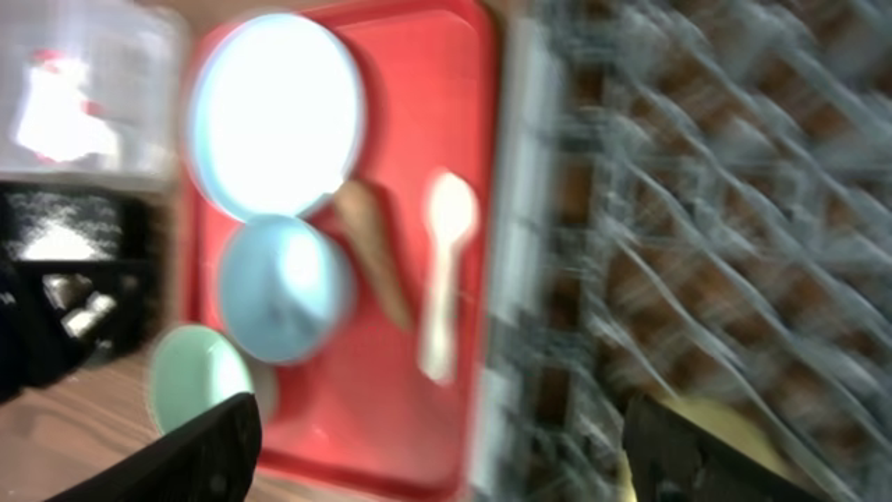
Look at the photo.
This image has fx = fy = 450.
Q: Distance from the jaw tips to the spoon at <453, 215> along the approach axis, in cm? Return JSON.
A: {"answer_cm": 25.3}
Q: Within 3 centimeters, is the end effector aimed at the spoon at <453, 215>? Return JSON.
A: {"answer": false}
